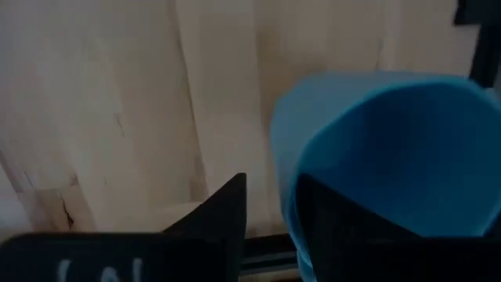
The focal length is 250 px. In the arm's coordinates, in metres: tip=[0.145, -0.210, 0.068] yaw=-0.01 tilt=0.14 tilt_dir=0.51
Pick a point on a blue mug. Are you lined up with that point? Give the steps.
Blue mug: pixel (383, 157)
Spot straight below the gripper: (275, 187)
Error right in the image: about 0.079 m
Error up in the image: about -0.005 m (as if seen from straight overhead; perspective puts the point's pixel above the landing spot)
Image right, in the arm's axes = (cos(yaw), sin(yaw)) = (cos(-0.01), sin(-0.01)) = (1.000, -0.010)
Image up, in the arm's axes = (-sin(yaw), cos(yaw)) = (0.010, 1.000)
Move = error right * image right + error up * image up = 0.079 * (1.000, -0.010) + (-0.005) * (0.010, 1.000) = (0.079, -0.006) m
Target = tip + move = (0.145, -0.210) + (0.079, -0.006) = (0.224, -0.216) m
Distance to move = sqrt(0.079^2 + (-0.006)^2) = 0.079 m
Lined up (within 0.02 m)? 0.079 >= 0.02, so no
